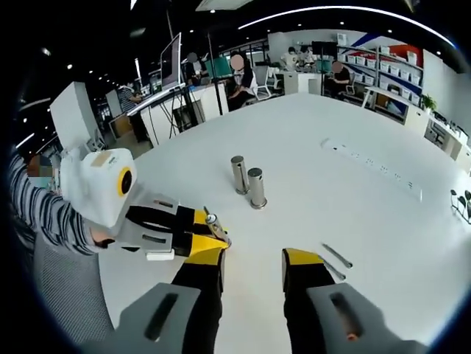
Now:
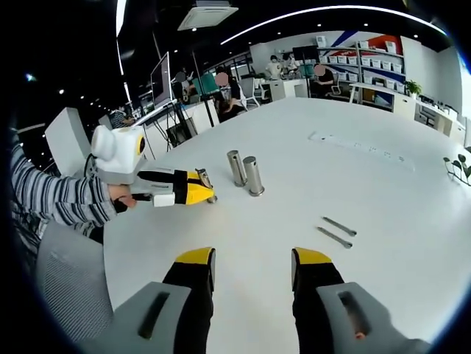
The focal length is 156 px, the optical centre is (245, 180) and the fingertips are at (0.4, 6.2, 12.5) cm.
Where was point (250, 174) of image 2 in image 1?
[253, 186]
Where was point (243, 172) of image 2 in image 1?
[246, 180]
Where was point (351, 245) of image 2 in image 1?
[345, 278]
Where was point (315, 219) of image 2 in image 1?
[314, 244]
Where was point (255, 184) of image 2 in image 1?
[258, 197]
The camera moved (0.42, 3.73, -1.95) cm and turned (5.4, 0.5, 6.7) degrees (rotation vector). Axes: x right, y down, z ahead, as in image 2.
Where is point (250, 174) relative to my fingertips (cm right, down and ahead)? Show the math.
In image 1: (253, 186)
Lens distortion: small
Corrected for the turn = (253, 186) rotated by (-5.4, -0.5, -6.7) degrees = (253, 200)
Shift in y = 200 − 174 = 26 px
Pixels from centre = 200 − 180 = 20 px
Depth = (focal length × move down − pixels from centre × move ahead) / shift = (156 × 3.73 − 20 × (-1.95)) / 26 = (581.88 − (-39)) / 26 = 620.88 / 26 = 23.9 cm
Right of the camera = (x − centre x) × depth / focal length = (250 − 245) × 23.9 / 156 = 0.8 cm
Down from the camera = (y − centre y) × depth / focal length = (174 − 180) × 23.9 / 156 = -0.9 cm
Offset = (right, down, depth) − fingertips = (0.8, -0.9, 23.9) − (0.4, 6.2, 12.5) = (0.4, -7.1, 11.4) cm
Between the fingers? no
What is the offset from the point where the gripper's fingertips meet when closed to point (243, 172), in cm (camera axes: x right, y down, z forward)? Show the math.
In image 1: (246, 180)
Lens distortion: small
Corrected for the turn = (246, 180) rotated by (-5.4, -0.5, -6.7) degrees = (245, 195)
Shift in y = 195 − 172 = 23 px
Pixels from centre = 195 − 180 = 15 px
Depth = (focal length × move down − pixels from centre × move ahead) / shift = (156 × 3.73 − 15 × (-1.95)) / 23 = (581.88 − (-29.25)) / 23 = 611.13 / 23 = 26.6 cm
Right of the camera = (x − centre x) × depth / focal length = (243 − 245) × 26.6 / 156 = -0.3 cm
Down from the camera = (y − centre y) × depth / focal length = (172 − 180) × 26.6 / 156 = -1.4 cm
Offset = (right, down, depth) − fingertips = (-0.3, -1.4, 26.6) − (0.4, 6.2, 12.5) = (-0.7, -7.6, 14.1) cm
Between the fingers? no
